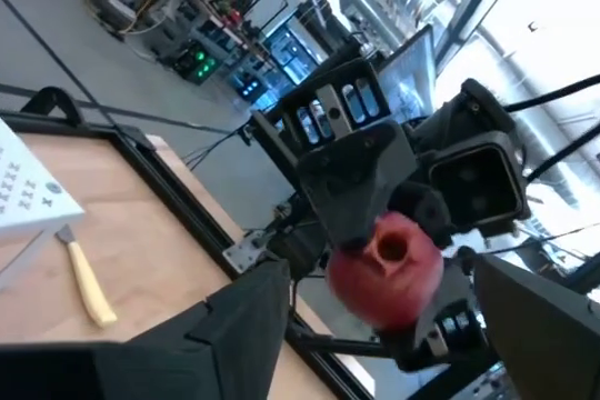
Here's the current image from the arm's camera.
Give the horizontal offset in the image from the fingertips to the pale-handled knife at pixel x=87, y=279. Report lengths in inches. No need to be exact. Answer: left by 11 in
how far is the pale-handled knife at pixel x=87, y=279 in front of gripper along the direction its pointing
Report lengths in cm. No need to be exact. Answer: roughly 23 cm
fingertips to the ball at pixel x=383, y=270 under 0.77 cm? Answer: no
